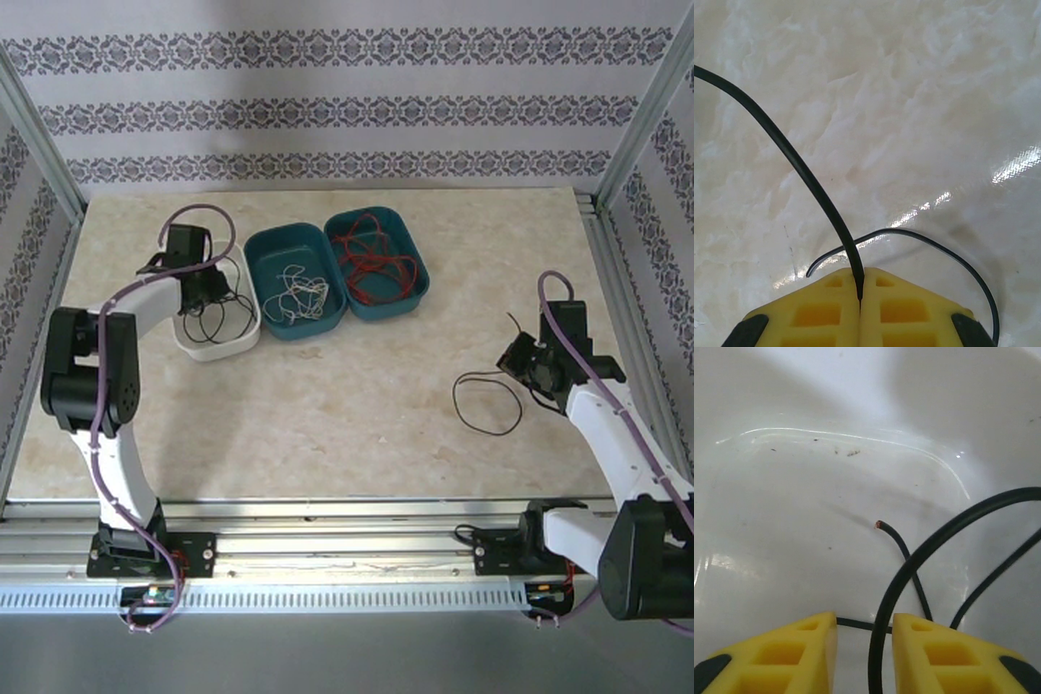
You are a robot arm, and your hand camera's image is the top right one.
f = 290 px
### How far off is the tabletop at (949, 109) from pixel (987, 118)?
2.2 cm

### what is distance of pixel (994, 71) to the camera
16.9 cm

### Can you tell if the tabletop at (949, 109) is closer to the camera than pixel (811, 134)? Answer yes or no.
Yes

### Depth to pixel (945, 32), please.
17.8 cm

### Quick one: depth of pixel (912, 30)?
18.5 cm

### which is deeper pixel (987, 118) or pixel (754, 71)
Pixel (754, 71)

